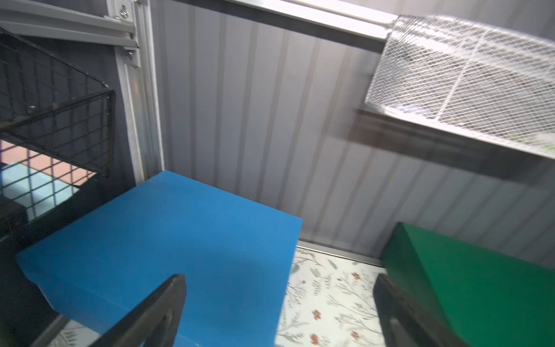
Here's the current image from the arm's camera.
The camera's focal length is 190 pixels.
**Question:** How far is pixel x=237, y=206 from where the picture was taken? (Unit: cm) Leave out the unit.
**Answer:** 40.2

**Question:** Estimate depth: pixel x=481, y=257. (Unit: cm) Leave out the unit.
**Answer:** 42.2

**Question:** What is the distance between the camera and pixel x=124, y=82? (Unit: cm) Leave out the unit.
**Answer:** 35.8

